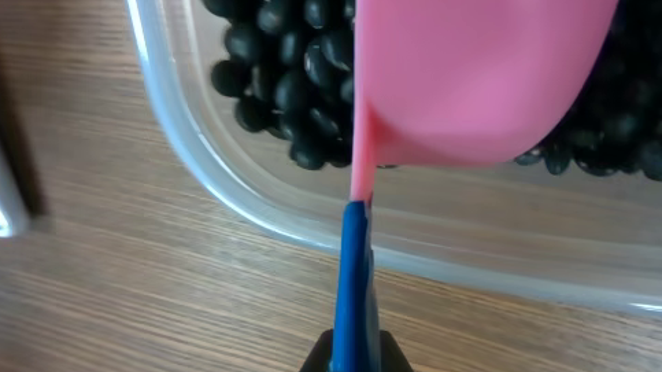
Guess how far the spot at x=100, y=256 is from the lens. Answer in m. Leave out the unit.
0.257
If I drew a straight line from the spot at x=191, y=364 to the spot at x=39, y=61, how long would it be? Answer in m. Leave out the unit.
0.179
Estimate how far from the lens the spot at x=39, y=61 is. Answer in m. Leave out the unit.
0.217
